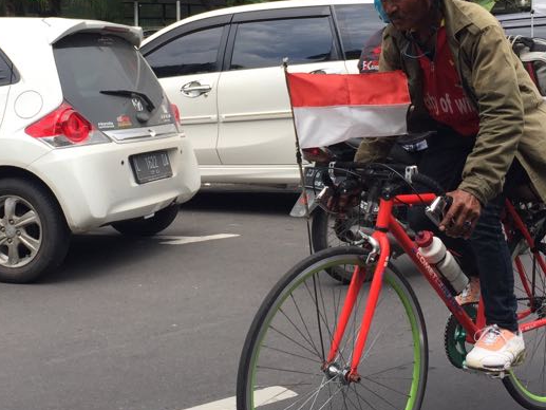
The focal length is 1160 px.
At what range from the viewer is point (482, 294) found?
4014mm

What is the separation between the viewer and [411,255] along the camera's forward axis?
379 centimetres

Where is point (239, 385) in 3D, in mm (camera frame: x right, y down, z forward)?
(-97, 511, 3320)

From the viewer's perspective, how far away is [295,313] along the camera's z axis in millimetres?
3464

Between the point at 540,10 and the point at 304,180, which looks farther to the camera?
the point at 540,10

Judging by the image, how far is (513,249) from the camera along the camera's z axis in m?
4.37

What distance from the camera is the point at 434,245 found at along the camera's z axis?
12.6ft

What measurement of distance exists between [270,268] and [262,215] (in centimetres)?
238

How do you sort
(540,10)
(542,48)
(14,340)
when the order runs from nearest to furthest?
(542,48) < (14,340) < (540,10)

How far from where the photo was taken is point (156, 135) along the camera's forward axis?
7.55 metres

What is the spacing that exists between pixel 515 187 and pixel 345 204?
687 mm

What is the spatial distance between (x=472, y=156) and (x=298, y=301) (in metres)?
0.75

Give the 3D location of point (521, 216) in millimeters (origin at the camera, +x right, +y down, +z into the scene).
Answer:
(919, 40, 4376)

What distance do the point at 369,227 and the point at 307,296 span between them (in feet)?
1.35

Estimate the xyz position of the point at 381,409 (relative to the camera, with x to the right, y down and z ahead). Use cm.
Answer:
(35, 66, 379)

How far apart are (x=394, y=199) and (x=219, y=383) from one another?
1554 mm

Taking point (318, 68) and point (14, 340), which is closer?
point (14, 340)

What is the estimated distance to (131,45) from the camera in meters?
7.85

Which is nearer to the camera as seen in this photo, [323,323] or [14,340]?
[323,323]

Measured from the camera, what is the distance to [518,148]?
3.95 meters

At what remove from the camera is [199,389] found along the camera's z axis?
4.79 m

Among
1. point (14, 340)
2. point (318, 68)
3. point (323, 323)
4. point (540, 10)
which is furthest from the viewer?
point (540, 10)

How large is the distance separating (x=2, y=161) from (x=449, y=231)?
3.88 meters
